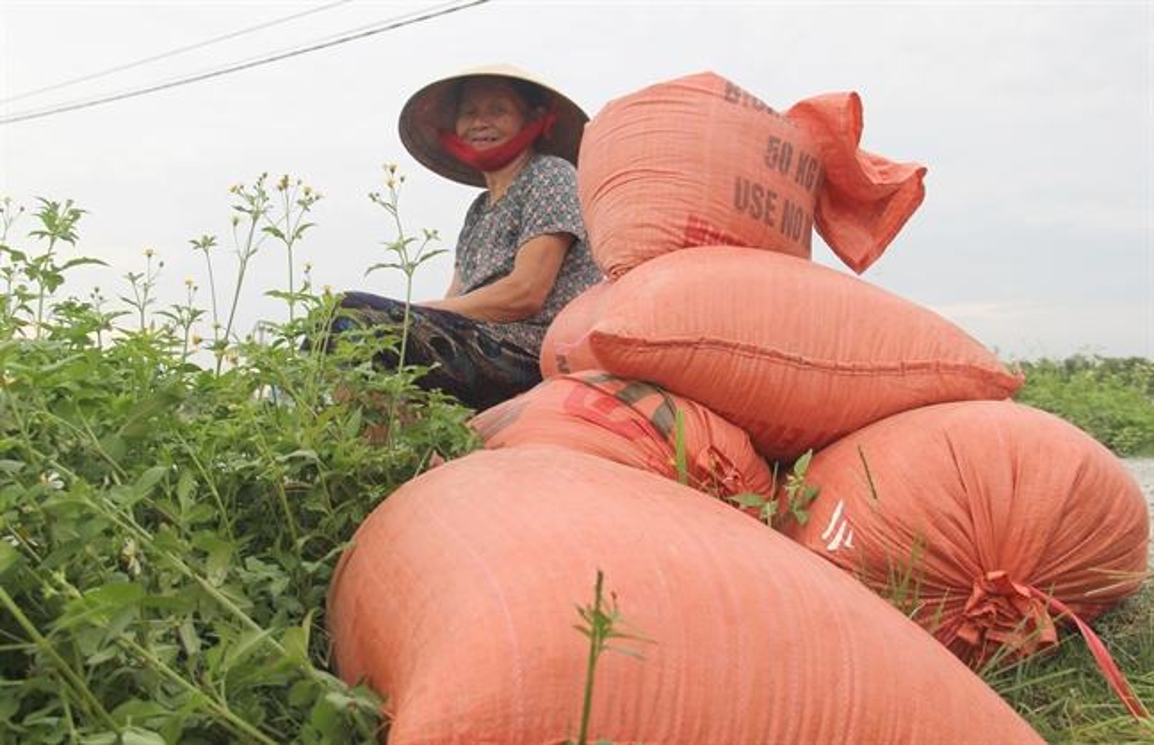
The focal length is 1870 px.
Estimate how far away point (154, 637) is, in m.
2.181
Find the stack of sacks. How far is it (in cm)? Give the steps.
Position in the image: (620, 496)
Edge pixels: (549, 738), (855, 97)
Apparent size = √((855 − 549)² + (738 − 97)²) = 710 px
True size ≈ 96.4 cm
Depth = focal length × true size / apparent size = 1870 × 96.4 / 710 = 253.9 cm
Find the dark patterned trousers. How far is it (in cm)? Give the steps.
Position in the image: (446, 350)
Edge pixels: (341, 303), (533, 385)
Apparent size = √((533 − 341)² + (385 − 303)²) = 209 px
True size ≈ 41.5 cm
Depth = focal length × true size / apparent size = 1870 × 41.5 / 209 = 371.3 cm
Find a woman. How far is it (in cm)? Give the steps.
Position in the image: (495, 230)
Edge pixels: (478, 405), (510, 70)
Apparent size = √((510 − 478)² + (405 − 70)²) = 337 px
True size ≈ 72.2 cm
Depth = focal length × true size / apparent size = 1870 × 72.2 / 337 = 400.6 cm
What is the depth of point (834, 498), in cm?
296.4
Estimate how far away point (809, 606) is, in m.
2.363
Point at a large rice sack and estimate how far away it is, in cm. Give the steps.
Position in the image: (779, 346)
Edge pixels: (561, 314), (1021, 382)
Apparent size = √((1021 − 561)² + (382 − 314)²) = 465 px
True size ≈ 75.7 cm
Depth = focal length × true size / apparent size = 1870 × 75.7 / 465 = 304.4 cm
